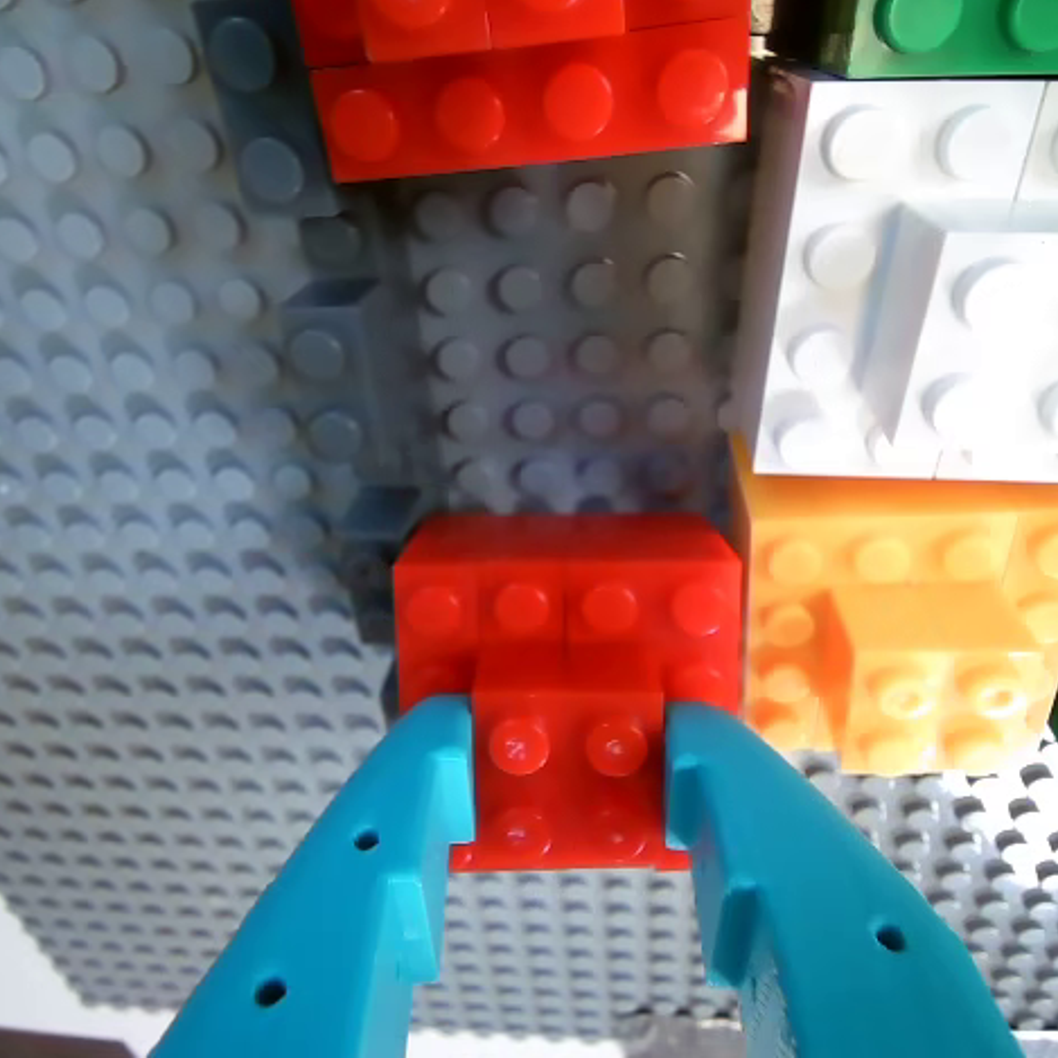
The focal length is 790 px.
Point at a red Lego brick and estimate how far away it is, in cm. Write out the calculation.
Pixel: (653, 89)
Opposite edges: (323, 131), (748, 78)
Span in pixels = sqrt((748 - 323)^2 + (131 - 78)^2) = 428 px
Actual span: about 3.0 cm
Distance from the camera = focal length * actual span / span in pixels = 790 * 3.0 / 428 = 5.5 cm
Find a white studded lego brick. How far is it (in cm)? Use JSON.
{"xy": [1029, 323], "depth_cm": 5.0}
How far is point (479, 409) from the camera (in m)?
0.090
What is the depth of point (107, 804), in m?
0.137
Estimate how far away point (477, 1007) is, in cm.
16.3
